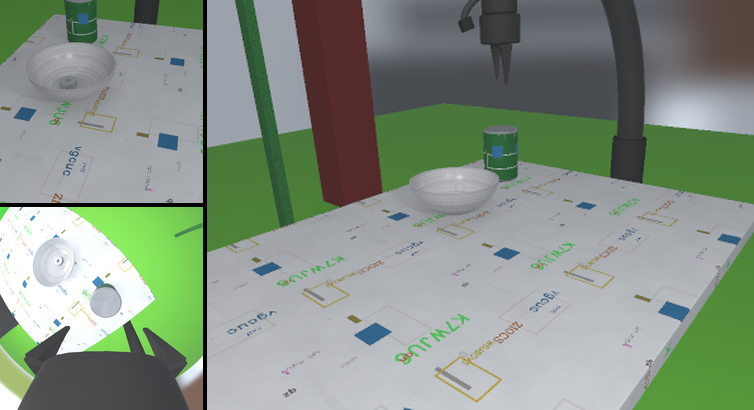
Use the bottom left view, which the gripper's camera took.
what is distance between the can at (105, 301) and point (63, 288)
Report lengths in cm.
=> 19.1
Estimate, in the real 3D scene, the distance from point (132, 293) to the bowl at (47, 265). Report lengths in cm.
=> 32.7
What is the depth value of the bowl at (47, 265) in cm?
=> 27.1
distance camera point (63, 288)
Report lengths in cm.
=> 30.8
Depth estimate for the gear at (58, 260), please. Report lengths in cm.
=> 26.0
